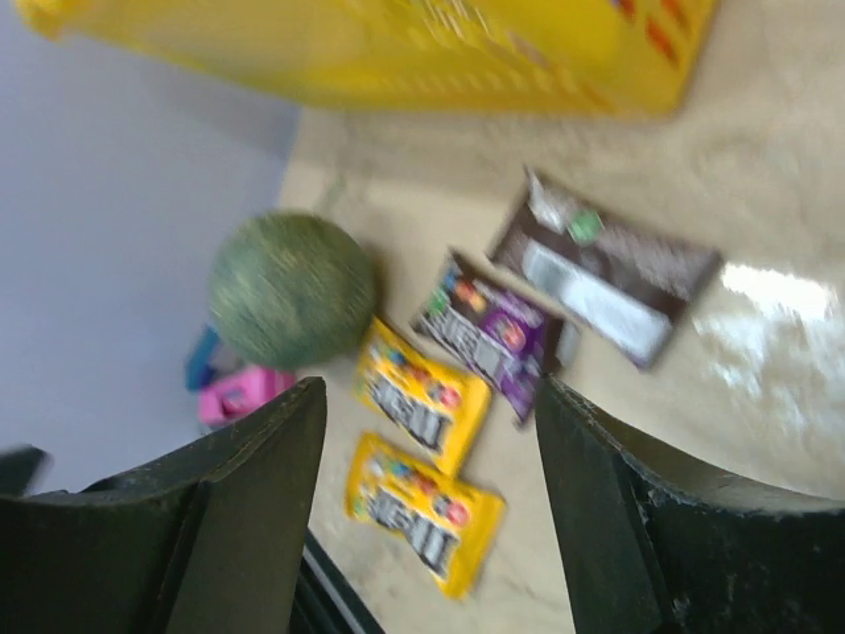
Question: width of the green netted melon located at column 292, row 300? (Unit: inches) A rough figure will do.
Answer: 4 inches

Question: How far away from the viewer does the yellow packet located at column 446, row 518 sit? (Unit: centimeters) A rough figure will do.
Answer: 30 centimeters

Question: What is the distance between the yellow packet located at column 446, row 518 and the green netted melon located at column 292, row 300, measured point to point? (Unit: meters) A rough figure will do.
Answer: 0.17 meters

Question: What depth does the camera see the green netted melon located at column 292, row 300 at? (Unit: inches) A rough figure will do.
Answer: 13 inches

